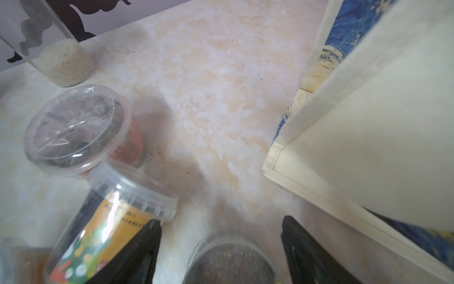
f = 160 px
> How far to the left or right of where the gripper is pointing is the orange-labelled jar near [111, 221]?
For the orange-labelled jar near [111, 221]: 7.0 cm to the left.
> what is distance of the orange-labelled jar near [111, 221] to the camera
The camera is 9.8 cm from the orange-labelled jar near [111, 221].
